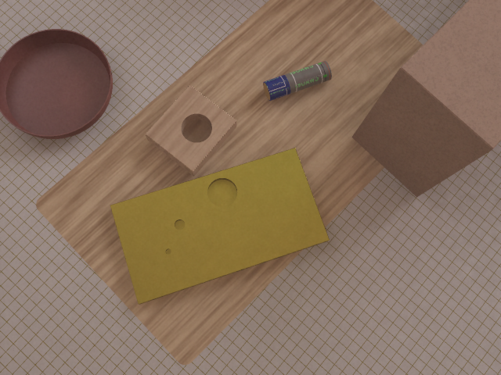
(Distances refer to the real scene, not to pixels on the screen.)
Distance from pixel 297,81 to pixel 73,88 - 23.3 cm
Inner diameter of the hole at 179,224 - 1.0 cm
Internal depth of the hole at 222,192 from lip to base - 0.6 cm
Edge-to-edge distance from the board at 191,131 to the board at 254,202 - 0.5 cm
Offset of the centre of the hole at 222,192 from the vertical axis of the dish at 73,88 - 20.5 cm
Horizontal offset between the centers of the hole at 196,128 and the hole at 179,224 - 9.8 cm
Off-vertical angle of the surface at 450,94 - 90 degrees
